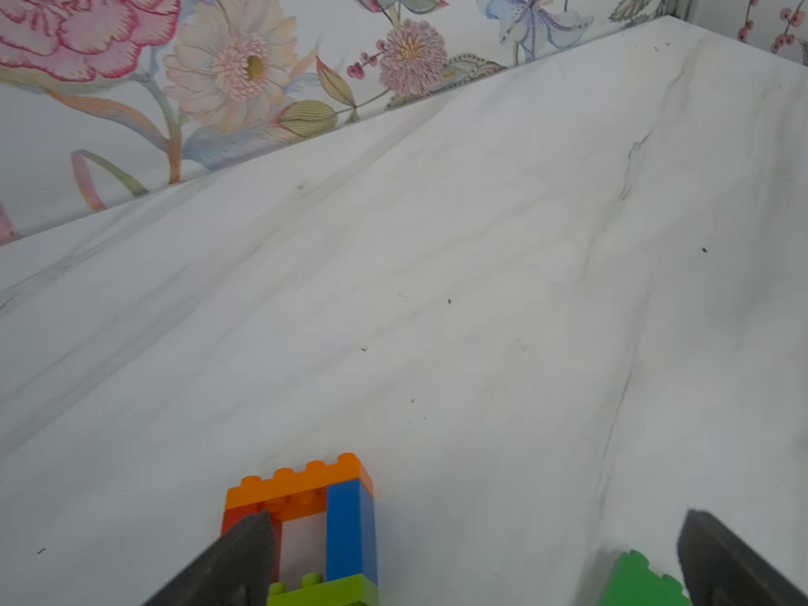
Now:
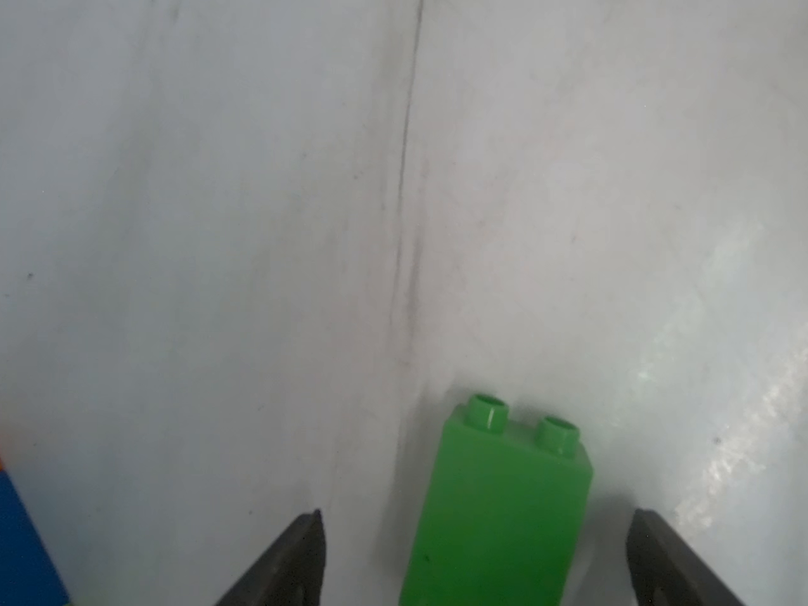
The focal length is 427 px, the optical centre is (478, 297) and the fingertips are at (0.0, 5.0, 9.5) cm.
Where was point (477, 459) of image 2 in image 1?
[631, 582]
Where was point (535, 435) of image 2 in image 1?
[661, 578]
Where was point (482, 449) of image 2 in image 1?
[634, 576]
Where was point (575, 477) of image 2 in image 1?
[681, 603]
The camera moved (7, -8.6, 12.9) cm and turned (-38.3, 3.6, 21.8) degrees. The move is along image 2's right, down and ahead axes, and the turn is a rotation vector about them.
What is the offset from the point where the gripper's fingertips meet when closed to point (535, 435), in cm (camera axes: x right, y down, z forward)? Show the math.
In image 1: (661, 578)
Lens distortion: small, but non-square pixels can throw off triangulation
Depth by eye ≈ 9.2 cm
Right of the camera ≈ 1.2 cm
Down from the camera ≈ 2.8 cm
Offset = (right, down, depth) − fingertips = (1.2, 2.8, 9.2) − (0.0, 5.0, 9.5) = (1.2, -2.2, -0.3) cm
Between the fingers? no
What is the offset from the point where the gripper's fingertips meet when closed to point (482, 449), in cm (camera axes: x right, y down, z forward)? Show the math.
In image 1: (634, 576)
Lens distortion: small, but non-square pixels can throw off triangulation
Depth by eye ≈ 8.7 cm
Right of the camera ≈ 0.1 cm
Down from the camera ≈ 2.9 cm
Offset = (right, down, depth) − fingertips = (0.1, 2.9, 8.7) − (0.0, 5.0, 9.5) = (0.1, -2.1, -0.8) cm
Between the fingers? no
